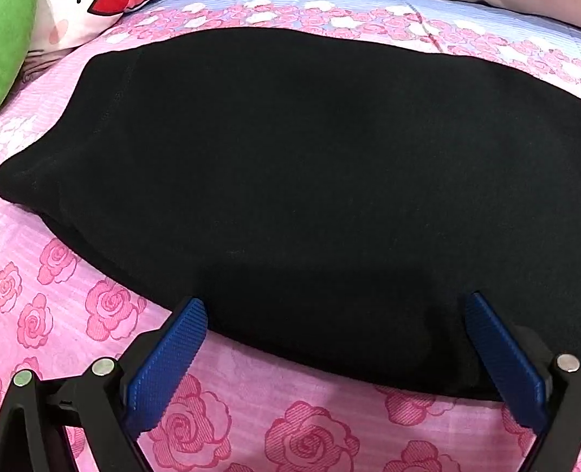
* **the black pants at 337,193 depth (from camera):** 14 centimeters
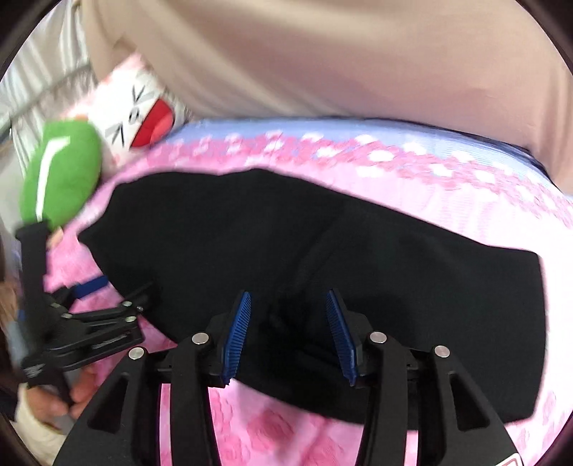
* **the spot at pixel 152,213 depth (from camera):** 28 centimeters
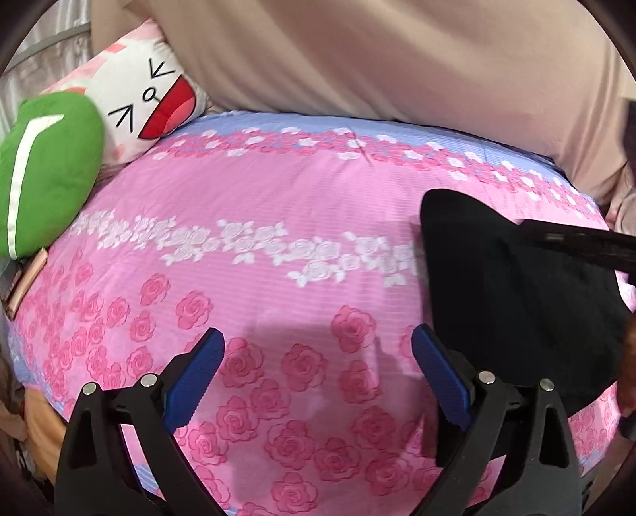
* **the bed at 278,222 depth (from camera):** 26 centimeters
